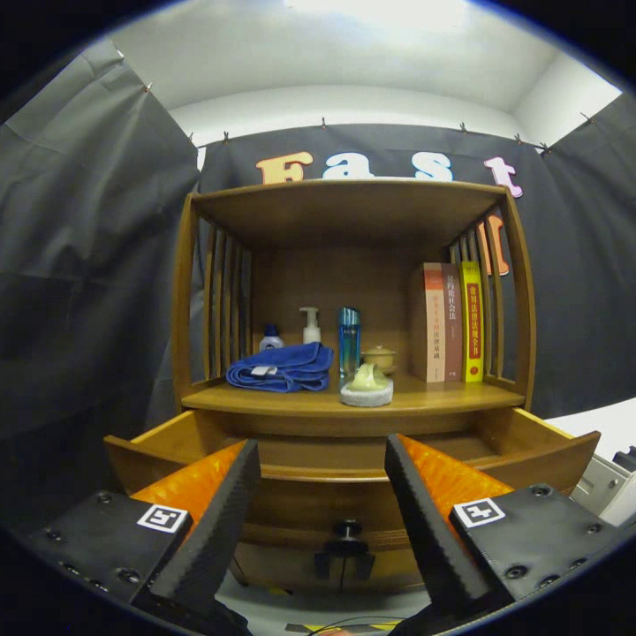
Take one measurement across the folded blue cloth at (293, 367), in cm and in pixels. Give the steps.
Real span ≈ 19.3 cm
Endpoints: (230, 367), (330, 367)
Apparent span = 330 - 230 = 100 px
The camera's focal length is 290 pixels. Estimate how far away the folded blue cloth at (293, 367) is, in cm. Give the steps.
Distance = focal length * real span / apparent span = 290 * 19.3 / 100 = 56.0 cm
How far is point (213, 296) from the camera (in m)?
0.586
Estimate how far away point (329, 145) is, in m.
1.148
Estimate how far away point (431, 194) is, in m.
0.426
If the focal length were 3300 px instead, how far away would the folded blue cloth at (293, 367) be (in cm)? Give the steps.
Distance = focal length * real span / apparent span = 3300 * 19.3 / 100 = 636.9 cm
